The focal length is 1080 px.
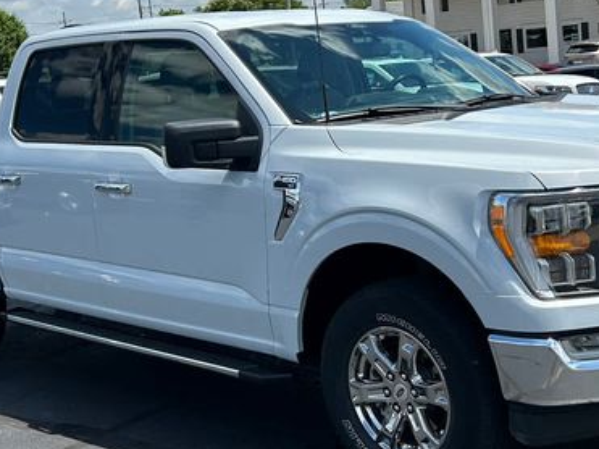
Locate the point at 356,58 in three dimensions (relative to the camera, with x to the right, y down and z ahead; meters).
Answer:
(0.28, -0.81, 5.21)

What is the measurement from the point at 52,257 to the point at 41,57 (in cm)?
118

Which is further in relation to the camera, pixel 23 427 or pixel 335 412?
pixel 23 427

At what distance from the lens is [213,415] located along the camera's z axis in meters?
5.76

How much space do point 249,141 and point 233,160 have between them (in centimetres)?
13

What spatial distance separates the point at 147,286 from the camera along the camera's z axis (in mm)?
5272

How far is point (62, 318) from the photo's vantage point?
6.01m

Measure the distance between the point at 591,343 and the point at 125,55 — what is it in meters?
2.94

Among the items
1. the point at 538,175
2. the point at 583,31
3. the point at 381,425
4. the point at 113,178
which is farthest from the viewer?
the point at 583,31

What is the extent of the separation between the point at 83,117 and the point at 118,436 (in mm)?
1687

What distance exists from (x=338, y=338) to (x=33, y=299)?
2.41 metres

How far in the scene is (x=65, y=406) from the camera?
20.2 ft

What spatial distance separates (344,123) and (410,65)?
84 centimetres

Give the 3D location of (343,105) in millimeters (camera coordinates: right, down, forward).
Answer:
(197, -537, 4847)

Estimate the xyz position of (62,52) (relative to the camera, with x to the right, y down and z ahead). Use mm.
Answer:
(-1330, -965, 6053)

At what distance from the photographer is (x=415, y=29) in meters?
5.74

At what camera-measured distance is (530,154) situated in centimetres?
392

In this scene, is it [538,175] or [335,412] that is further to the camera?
[335,412]

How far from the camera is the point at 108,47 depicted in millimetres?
5691

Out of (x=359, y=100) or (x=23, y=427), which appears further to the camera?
(x=23, y=427)

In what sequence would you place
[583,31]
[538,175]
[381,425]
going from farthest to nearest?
[583,31]
[381,425]
[538,175]

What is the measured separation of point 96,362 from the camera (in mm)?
7106

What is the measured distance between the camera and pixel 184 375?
6.57m
